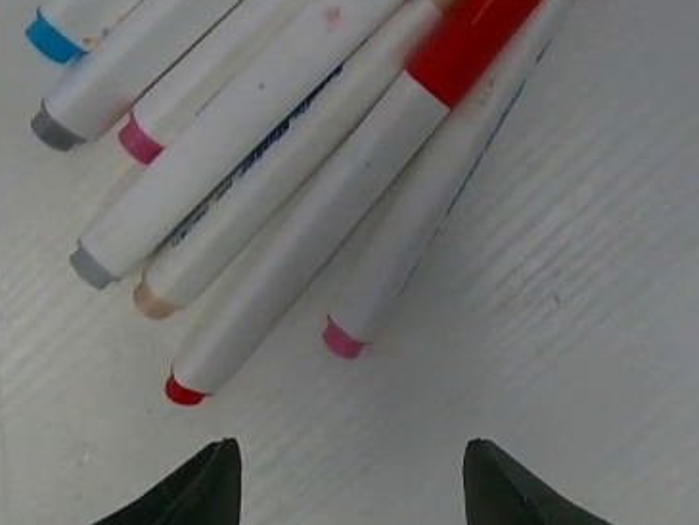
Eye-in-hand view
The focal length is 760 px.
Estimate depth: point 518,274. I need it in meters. 0.179
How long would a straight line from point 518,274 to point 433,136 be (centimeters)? 3.9
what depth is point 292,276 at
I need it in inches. 7.1
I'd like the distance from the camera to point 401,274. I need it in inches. 7.0
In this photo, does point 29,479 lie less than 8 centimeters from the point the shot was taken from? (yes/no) no
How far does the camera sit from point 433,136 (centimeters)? 16.7
